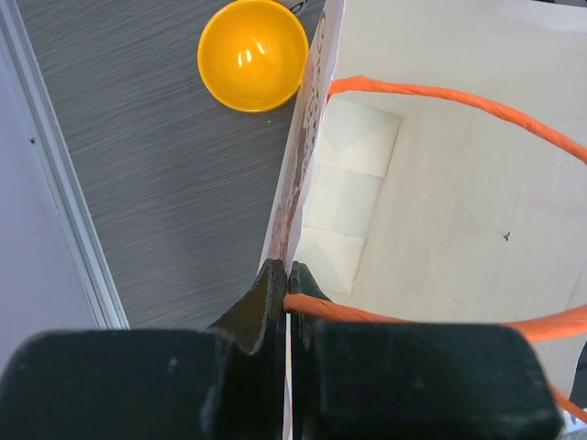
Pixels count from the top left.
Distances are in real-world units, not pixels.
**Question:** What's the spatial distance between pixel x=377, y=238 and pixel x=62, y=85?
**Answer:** around 41.6 centimetres

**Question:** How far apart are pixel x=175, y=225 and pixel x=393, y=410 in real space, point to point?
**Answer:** around 42.6 centimetres

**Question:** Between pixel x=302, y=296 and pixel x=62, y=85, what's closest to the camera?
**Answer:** pixel x=302, y=296

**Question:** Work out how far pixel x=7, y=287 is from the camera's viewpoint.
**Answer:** around 38.9 centimetres

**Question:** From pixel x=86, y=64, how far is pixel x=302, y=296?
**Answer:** around 46.3 centimetres

